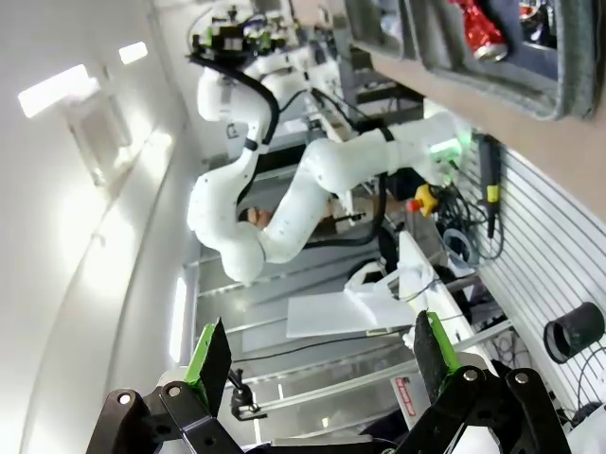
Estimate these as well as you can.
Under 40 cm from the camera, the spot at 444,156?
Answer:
no
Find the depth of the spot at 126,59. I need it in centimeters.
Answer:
I'd say 316.7 cm.
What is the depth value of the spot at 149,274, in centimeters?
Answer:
Depth: 287.0 cm.
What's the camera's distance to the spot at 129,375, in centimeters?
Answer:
I'd say 213.8 cm.
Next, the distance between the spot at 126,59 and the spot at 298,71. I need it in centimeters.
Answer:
Approximately 260.2 cm.
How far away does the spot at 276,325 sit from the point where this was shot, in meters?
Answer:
That's 3.248 m.
